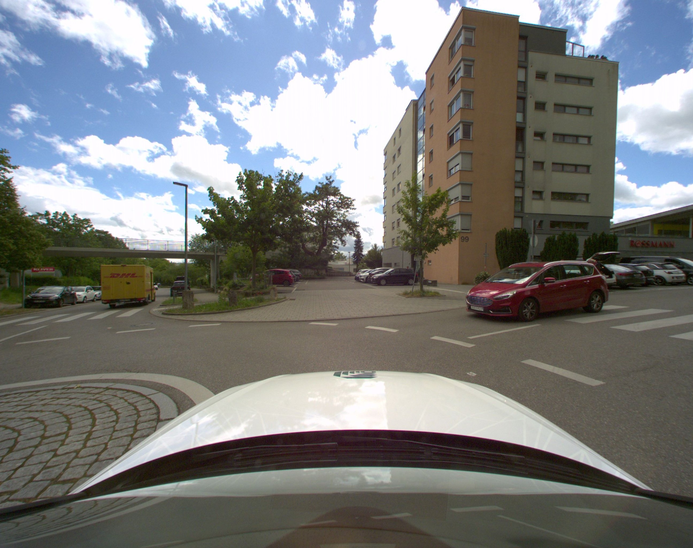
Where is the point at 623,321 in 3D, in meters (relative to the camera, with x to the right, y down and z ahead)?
(7.05, 1.25, 6.72)

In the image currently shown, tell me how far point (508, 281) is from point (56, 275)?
56.0 meters

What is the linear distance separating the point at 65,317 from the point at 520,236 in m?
26.3

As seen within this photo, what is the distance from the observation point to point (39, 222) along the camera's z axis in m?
15.3

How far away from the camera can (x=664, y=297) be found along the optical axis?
33.9 feet

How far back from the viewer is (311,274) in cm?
3977

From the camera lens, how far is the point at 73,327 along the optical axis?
9.40 m

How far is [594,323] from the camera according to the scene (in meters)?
6.58

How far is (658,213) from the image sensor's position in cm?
2936

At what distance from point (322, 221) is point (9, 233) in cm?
3303

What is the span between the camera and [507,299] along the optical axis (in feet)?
23.7

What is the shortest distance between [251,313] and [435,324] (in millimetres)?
7280

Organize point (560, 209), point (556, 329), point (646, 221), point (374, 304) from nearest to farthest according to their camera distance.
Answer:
point (556, 329)
point (374, 304)
point (560, 209)
point (646, 221)

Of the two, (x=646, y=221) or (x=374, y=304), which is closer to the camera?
(x=374, y=304)

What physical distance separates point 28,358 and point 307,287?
1698 centimetres

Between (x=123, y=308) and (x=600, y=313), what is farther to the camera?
(x=123, y=308)

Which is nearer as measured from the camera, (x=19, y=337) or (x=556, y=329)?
(x=556, y=329)

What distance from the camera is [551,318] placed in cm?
739

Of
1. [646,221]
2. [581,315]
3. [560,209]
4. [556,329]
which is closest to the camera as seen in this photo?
[556,329]

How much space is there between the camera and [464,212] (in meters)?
23.2

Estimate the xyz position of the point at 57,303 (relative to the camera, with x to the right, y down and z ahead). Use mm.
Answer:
(-20380, 2135, 18000)

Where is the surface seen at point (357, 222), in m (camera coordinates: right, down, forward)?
(0.97, -8.15, 42.69)

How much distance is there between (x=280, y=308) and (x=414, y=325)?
6.48m
